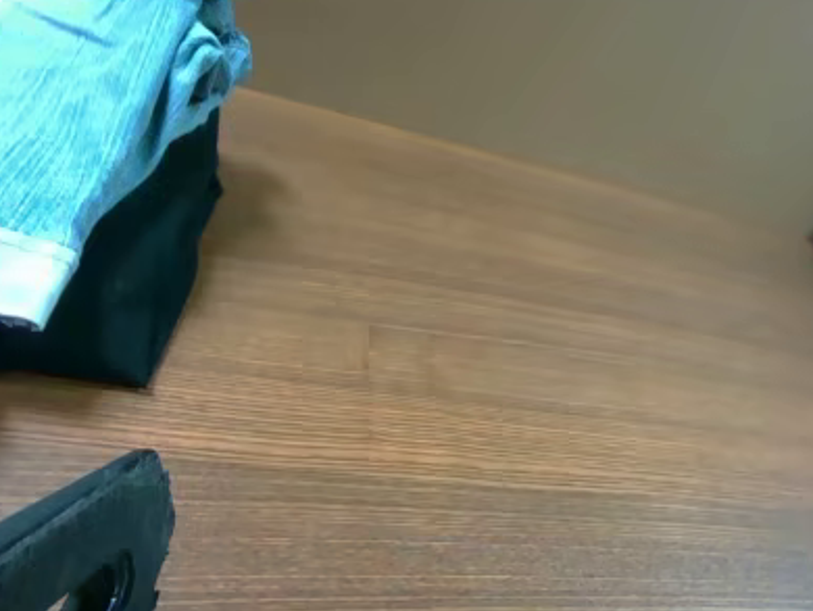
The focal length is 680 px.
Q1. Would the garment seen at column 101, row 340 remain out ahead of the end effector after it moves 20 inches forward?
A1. no

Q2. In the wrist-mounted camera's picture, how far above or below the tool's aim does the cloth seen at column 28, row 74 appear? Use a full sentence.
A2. The TCP, moving up or down in the tool frame to center on the cloth seen at column 28, row 74, needs to go 0.3 inches up.

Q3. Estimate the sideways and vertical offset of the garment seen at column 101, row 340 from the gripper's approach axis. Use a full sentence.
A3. The in-plane displacement from the gripper axis to the garment seen at column 101, row 340 amounts to 6.6 inches to the left and 3.4 inches down.

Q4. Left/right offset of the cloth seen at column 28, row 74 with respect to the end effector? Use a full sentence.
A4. The lateral move that lines the hand up with the cloth seen at column 28, row 74 is 8.8 inches to the left.

